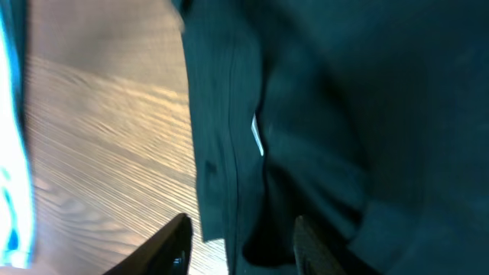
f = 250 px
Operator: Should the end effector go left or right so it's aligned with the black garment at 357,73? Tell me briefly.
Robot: From what I can see, right.
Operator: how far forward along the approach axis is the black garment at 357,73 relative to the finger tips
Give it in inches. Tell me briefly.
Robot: 4.0 in more.
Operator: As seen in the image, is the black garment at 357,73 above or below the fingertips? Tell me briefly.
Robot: In the image, the black garment at 357,73 is above the fingertips.
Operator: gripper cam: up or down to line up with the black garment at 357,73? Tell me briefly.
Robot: Up in the wrist-cam view.
